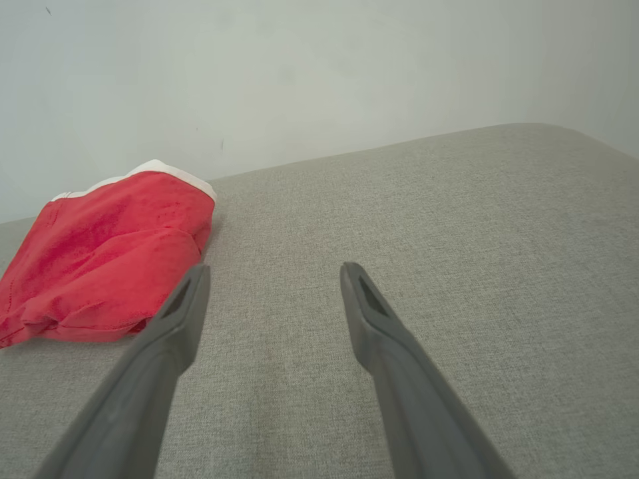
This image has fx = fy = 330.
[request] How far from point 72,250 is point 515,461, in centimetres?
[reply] 30.0
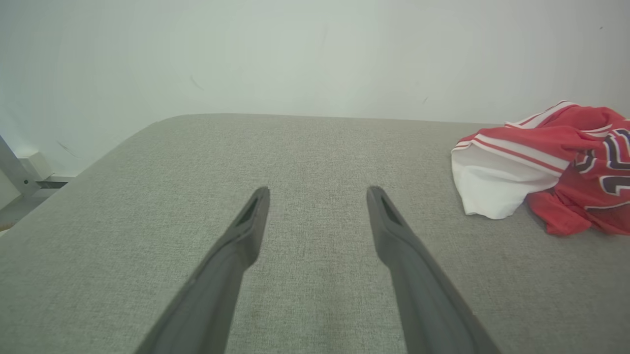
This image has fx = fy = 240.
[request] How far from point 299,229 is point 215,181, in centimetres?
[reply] 12.4
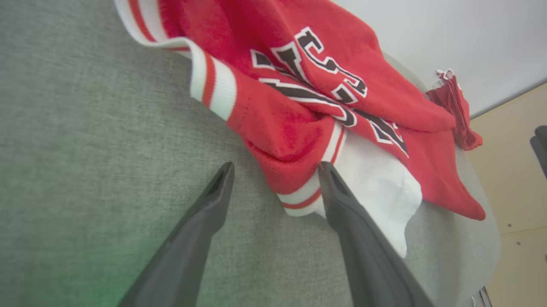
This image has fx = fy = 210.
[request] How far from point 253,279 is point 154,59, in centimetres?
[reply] 13.2
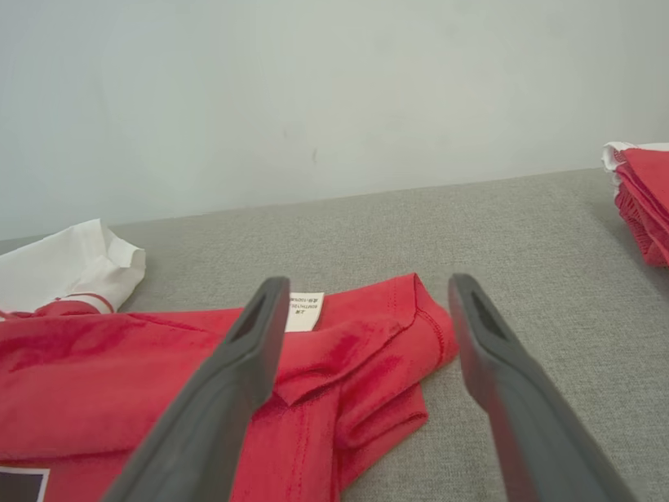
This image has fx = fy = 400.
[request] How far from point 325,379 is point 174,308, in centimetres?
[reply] 15.7
